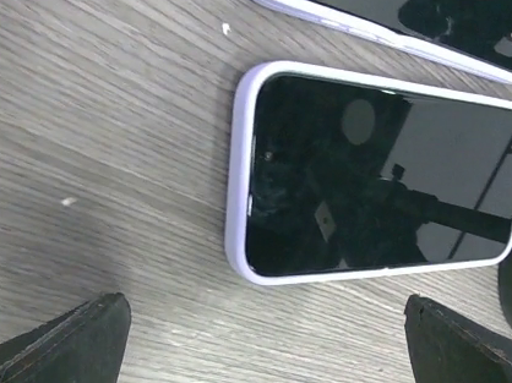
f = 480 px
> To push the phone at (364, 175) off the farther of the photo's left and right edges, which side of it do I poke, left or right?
right
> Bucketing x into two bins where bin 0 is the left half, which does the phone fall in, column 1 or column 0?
column 1
